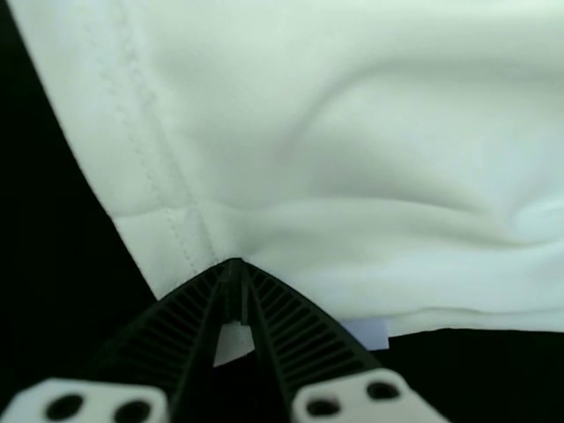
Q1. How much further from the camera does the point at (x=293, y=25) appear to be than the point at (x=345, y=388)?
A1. 3.0 centimetres

